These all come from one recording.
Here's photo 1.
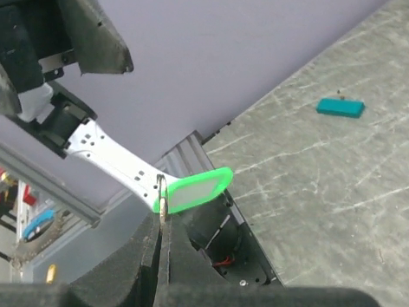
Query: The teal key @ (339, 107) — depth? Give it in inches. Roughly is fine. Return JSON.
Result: {"answer_in": 26}
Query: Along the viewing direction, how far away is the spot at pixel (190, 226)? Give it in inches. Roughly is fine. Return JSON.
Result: {"answer_in": 20}
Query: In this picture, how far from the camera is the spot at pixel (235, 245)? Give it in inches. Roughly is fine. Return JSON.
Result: {"answer_in": 23}
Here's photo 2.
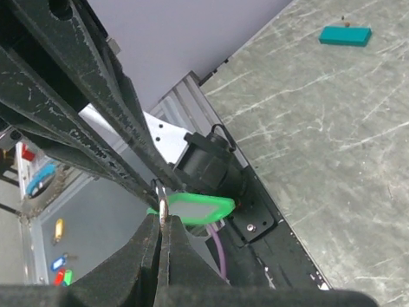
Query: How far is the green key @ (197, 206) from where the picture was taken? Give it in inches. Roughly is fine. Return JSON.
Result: {"answer_in": 7}
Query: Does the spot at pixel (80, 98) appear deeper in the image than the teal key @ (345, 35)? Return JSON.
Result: {"answer": false}
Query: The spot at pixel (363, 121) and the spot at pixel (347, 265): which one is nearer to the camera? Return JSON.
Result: {"answer": "spot at pixel (347, 265)"}
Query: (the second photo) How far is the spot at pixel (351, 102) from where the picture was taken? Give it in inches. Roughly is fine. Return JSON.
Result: {"answer_in": 23}
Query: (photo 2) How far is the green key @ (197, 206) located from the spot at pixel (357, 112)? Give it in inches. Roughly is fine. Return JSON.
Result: {"answer_in": 18}
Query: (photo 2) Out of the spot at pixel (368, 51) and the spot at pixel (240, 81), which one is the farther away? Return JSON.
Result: {"answer": "spot at pixel (240, 81)"}
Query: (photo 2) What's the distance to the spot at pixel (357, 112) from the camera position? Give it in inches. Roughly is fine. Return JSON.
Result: {"answer_in": 22}
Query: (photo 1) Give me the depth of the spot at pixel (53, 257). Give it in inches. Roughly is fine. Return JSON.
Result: {"answer_in": 34}
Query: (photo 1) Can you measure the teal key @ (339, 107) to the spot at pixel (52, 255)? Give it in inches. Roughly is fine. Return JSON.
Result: {"answer_in": 28}
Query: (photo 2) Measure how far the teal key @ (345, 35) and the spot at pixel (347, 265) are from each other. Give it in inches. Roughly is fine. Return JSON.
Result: {"answer_in": 14}
